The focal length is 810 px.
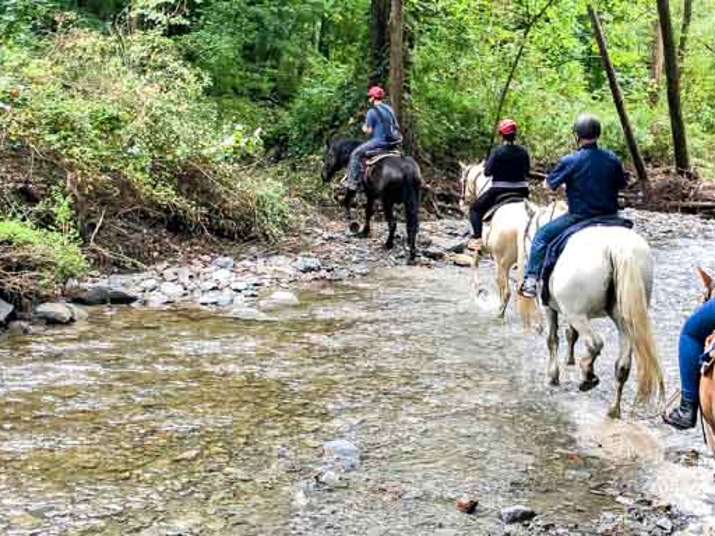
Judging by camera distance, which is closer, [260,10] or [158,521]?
[158,521]

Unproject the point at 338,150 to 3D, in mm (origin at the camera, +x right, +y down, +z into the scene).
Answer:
(-366, -2373, 16283)

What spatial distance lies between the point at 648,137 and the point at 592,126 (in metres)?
19.9

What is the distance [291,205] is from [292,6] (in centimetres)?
616

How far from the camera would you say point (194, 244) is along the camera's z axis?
41.2 ft

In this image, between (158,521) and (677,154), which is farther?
(677,154)

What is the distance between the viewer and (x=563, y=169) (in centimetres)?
707

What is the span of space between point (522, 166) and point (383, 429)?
15.7 feet

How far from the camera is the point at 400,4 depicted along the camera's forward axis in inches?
616

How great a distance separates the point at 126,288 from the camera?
33.6ft

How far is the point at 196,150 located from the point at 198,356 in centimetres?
560

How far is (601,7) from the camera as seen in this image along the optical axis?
19.8 m

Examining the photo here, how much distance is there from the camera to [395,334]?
8956 millimetres

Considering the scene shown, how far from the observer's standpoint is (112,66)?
41.7 ft

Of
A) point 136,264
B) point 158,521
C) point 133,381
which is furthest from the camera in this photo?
point 136,264

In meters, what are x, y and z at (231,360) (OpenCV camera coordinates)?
(-1.18, 0.87, 7.78)

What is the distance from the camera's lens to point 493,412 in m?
6.70

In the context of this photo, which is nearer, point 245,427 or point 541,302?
point 245,427

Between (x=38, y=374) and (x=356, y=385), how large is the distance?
2697mm

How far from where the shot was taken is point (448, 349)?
8465mm

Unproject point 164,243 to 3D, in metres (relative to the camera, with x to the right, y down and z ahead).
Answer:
(-2.82, -0.36, 12.09)

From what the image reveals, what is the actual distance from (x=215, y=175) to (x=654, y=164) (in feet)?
58.1

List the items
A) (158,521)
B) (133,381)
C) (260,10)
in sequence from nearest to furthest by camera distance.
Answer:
(158,521) < (133,381) < (260,10)
